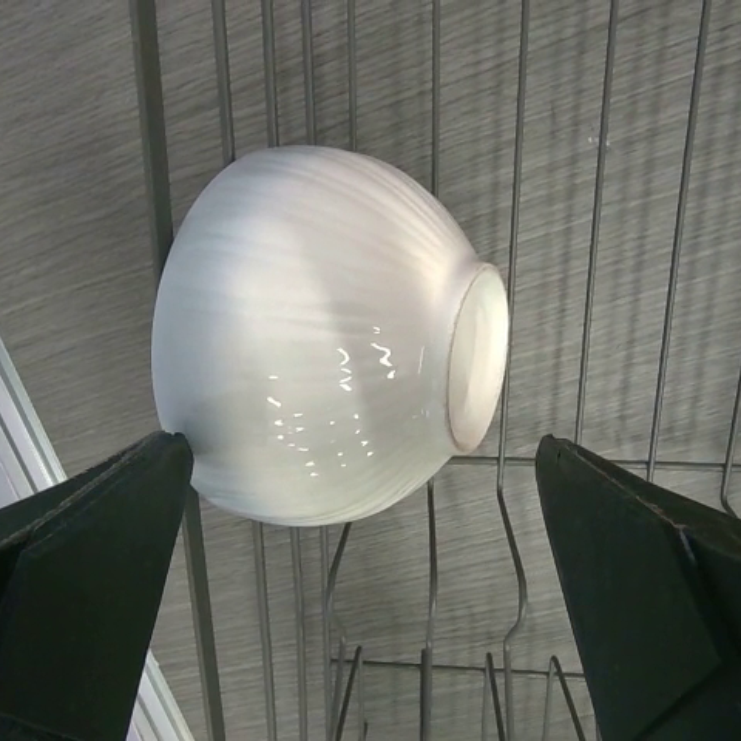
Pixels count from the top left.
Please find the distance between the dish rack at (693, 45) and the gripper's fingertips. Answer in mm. 201 millimetres
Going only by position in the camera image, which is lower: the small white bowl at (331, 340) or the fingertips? the fingertips
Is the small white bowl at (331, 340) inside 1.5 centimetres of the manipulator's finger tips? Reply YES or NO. NO
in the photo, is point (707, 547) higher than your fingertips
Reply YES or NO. NO
